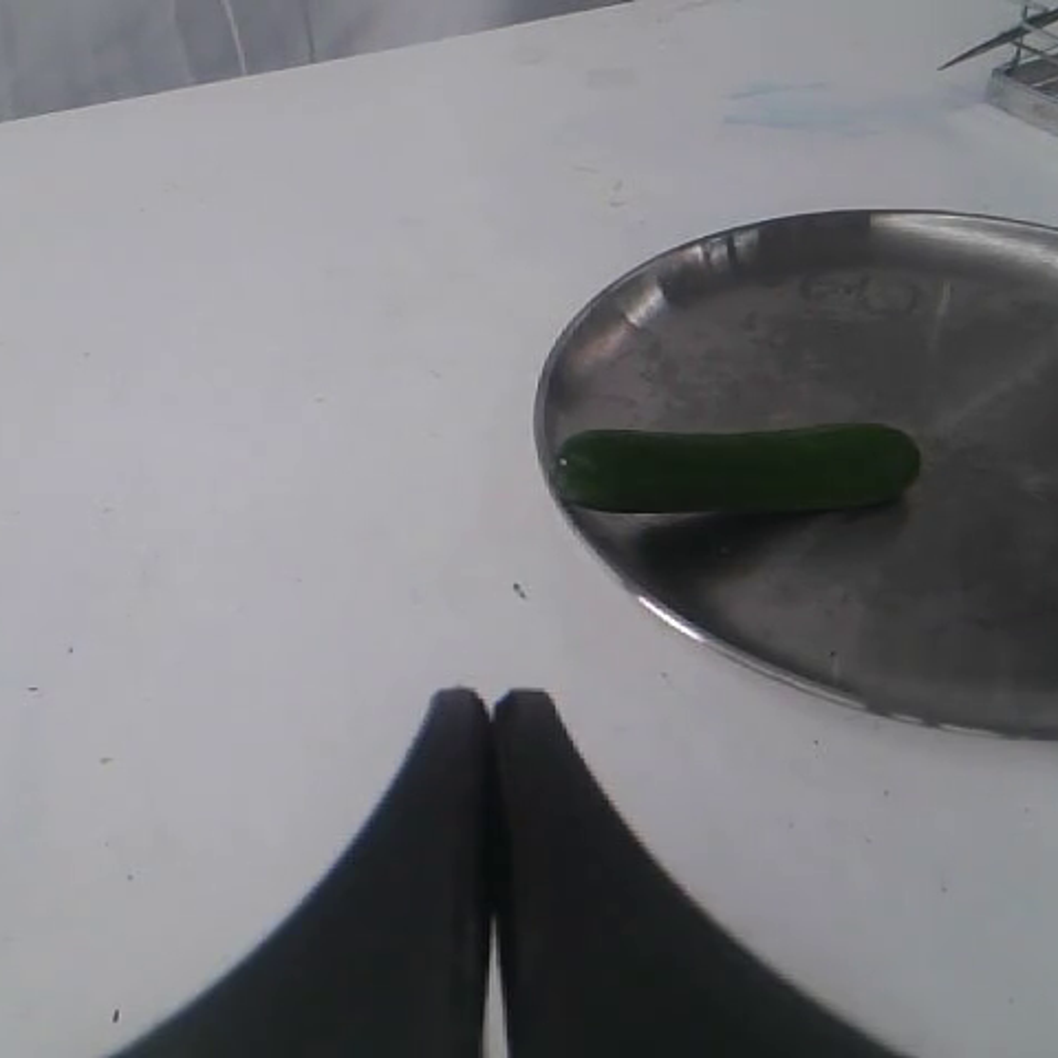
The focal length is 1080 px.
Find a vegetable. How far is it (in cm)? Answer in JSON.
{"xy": [741, 468], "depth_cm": 31.7}
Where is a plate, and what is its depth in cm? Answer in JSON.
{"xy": [1008, 574], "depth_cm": 30.2}
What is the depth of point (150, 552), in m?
0.338
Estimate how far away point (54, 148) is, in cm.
62.9
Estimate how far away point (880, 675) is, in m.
0.280
